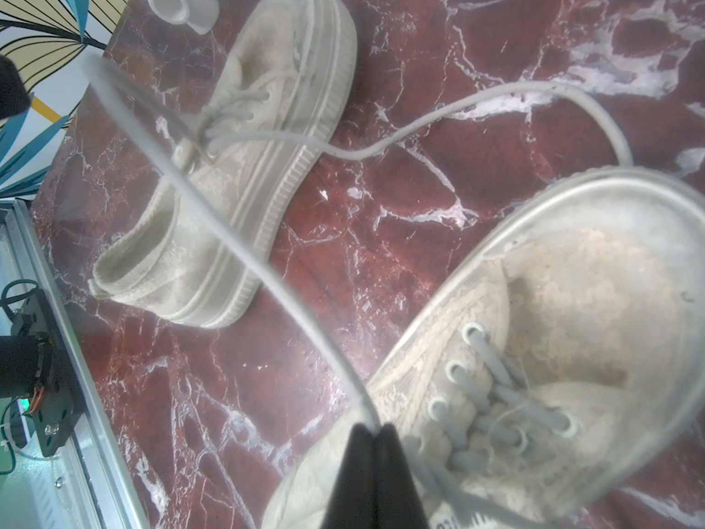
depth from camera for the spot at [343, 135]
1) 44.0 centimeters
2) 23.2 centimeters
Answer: 2)
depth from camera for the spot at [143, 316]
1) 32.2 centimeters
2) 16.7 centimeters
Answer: 1)
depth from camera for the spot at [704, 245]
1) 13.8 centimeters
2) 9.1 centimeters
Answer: 2)
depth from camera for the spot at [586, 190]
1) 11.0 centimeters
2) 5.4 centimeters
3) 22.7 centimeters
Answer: 1)
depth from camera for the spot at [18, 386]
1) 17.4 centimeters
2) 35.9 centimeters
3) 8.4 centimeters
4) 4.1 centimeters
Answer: 2)
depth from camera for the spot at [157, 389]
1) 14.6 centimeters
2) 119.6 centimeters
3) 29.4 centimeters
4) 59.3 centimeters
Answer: 3)
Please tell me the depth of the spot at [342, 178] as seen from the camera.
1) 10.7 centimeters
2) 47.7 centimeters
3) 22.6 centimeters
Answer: 3)
